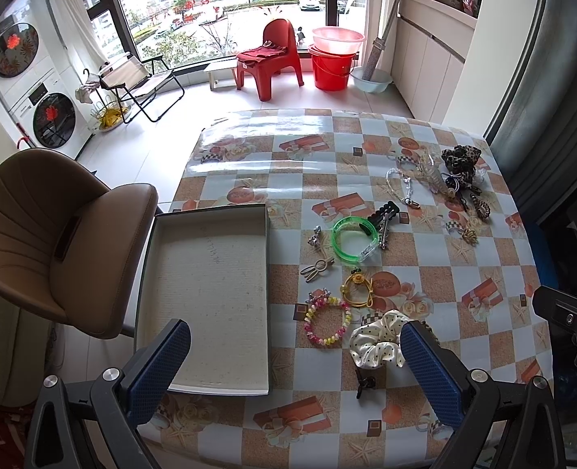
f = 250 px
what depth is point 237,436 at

About 25.8 cm

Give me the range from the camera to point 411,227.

About 40.8 cm

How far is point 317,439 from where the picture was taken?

About 25.1 cm

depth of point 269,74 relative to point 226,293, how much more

About 109.5 cm

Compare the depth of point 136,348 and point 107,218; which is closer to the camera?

Point 136,348

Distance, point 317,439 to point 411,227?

About 37.4 cm

